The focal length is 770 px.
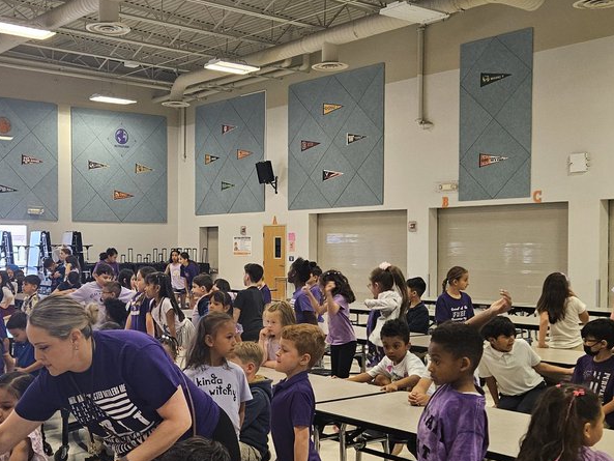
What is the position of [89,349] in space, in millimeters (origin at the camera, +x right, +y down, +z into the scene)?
(-722, 396, 2475)

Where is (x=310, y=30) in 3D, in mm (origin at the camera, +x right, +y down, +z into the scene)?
(20, -3876, 15153)

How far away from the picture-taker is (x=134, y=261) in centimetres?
1821

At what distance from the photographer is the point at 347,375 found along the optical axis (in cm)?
767

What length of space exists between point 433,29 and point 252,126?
195 inches

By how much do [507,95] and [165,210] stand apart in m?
9.29

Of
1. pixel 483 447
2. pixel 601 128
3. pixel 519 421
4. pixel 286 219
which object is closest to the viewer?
pixel 483 447

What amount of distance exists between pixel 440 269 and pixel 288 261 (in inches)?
144

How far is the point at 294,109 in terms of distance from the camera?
646 inches

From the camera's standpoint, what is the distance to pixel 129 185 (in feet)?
60.7

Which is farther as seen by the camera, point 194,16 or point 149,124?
point 149,124

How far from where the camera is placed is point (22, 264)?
16.3 meters

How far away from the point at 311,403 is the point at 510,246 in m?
10.2

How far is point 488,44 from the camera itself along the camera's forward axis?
13.2m

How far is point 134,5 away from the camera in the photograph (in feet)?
44.1

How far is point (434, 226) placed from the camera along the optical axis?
550 inches

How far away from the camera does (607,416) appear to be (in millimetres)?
5103

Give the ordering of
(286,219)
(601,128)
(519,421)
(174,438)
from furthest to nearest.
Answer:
(286,219), (601,128), (519,421), (174,438)

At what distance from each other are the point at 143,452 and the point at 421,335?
5.52 meters

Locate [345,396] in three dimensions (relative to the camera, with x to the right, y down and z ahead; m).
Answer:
(0.23, 1.06, 4.97)

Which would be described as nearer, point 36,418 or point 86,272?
point 36,418

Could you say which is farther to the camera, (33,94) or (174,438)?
(33,94)

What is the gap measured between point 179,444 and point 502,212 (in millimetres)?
11505
